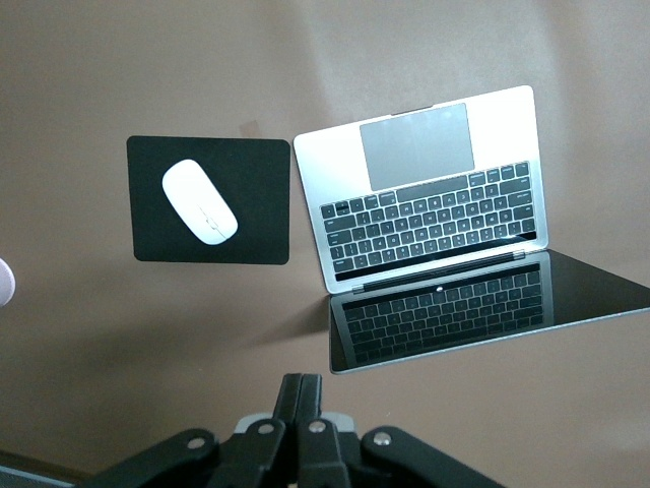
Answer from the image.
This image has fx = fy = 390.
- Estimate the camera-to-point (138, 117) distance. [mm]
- 485 millimeters
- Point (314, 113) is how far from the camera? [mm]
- 487 millimeters
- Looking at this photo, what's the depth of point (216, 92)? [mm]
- 480 millimeters
